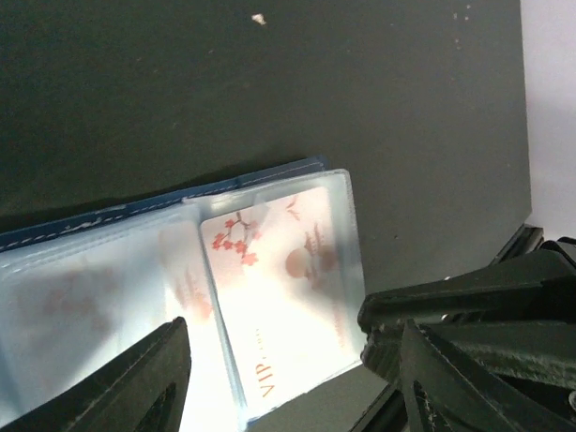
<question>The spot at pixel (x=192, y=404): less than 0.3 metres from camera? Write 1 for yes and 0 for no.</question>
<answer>1</answer>
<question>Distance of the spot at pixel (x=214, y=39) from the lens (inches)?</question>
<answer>about 5.7 inches</answer>
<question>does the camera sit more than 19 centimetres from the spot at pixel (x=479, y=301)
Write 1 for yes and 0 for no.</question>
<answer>0</answer>
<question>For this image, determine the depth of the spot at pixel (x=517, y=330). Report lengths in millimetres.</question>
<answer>about 111 millimetres</answer>
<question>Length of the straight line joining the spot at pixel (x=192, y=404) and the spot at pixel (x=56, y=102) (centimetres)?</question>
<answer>about 10.3 centimetres</answer>
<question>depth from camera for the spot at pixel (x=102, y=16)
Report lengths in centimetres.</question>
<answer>about 11.5 centimetres</answer>
